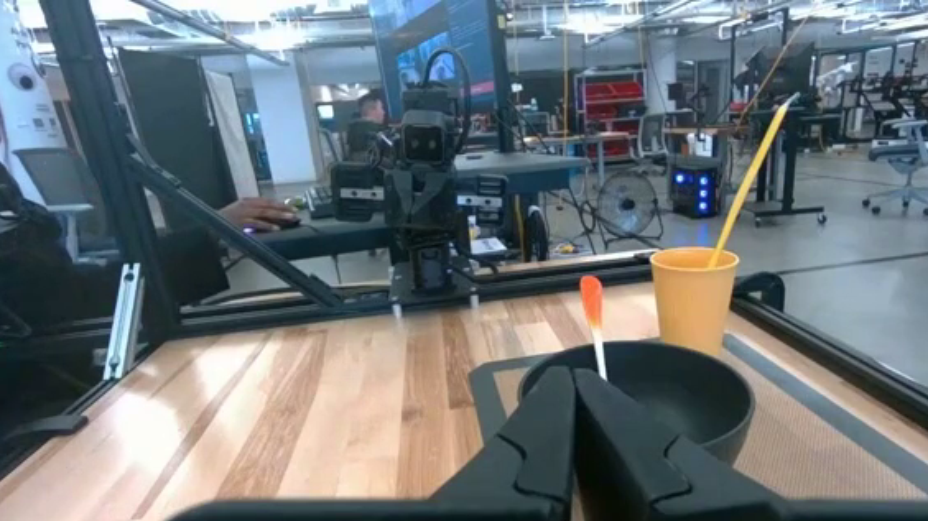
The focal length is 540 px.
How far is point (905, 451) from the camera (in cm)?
38.0
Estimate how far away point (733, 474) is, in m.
0.064
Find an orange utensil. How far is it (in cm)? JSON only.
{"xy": [591, 288], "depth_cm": 44.3}
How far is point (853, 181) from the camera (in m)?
5.705
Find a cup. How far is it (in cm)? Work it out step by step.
Location: (693, 288)
Edge pixels: (656, 291), (728, 305)
Apparent size = sqrt((728 - 656)^2 + (305 - 291)^2) = 73 px
Actual size ≈ 6.8 cm
Depth = focal length * actual size / apparent size = 540 * 6.8 / 73 = 50.3 cm
